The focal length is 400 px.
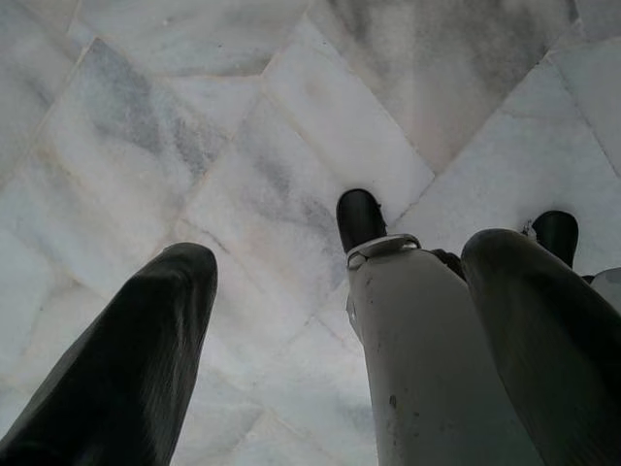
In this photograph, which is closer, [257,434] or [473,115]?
[473,115]

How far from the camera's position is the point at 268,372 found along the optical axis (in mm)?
665

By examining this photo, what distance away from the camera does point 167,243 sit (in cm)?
64.2

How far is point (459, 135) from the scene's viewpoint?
58.5 centimetres

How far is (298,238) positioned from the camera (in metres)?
0.625

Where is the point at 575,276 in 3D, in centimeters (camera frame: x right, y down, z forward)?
(5.0, 0.8, 7.5)

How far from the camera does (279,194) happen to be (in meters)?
0.616

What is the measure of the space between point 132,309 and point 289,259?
56.6cm

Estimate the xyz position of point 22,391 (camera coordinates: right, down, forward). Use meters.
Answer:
(-0.522, 0.283, 0.708)

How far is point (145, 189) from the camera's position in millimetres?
630

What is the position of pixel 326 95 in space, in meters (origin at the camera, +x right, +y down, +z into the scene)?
(0.019, -0.205, 0.588)

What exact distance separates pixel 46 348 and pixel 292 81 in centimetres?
62.0

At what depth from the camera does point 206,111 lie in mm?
603

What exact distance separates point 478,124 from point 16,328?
838mm

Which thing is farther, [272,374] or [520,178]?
[272,374]

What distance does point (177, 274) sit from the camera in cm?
7.9

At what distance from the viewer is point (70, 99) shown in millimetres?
615

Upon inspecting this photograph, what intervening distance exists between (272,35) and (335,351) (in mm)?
501

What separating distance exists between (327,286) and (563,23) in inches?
20.11

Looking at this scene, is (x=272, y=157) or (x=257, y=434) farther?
(x=257, y=434)

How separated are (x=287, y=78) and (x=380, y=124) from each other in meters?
0.155
